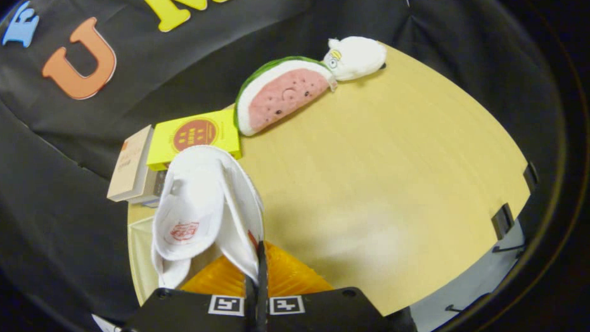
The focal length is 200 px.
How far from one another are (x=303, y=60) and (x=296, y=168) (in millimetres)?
324

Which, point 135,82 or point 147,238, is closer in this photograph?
point 147,238

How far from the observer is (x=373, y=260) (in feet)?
0.992

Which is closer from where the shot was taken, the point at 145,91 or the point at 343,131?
the point at 343,131

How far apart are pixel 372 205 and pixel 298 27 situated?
2.332 ft

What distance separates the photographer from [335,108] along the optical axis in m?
0.527

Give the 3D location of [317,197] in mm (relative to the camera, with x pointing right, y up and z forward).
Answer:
(47, -72, 407)

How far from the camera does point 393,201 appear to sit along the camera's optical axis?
0.354m

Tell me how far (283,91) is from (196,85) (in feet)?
1.239

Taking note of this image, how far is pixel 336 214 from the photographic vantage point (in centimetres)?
37.6

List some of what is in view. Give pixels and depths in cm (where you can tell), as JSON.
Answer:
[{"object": "white slipper", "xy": [196, 206]}, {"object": "yellow box", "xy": [196, 135], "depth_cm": 49.6}, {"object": "watermelon-slice plush", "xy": [281, 94], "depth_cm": 47.0}, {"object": "white plush toy", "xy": [354, 58], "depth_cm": 46.7}, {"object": "wooden table", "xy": [389, 185], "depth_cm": 37.4}, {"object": "tan box", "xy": [133, 170], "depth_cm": 45.2}]

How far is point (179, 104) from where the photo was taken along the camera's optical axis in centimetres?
64.2

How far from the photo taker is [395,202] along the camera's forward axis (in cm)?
35.1

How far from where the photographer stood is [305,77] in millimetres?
474

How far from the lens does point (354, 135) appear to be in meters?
0.462

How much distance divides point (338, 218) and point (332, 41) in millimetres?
585

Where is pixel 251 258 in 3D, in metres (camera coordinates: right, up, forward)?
(-0.025, -0.067, 0.113)

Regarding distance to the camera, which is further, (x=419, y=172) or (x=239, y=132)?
(x=239, y=132)
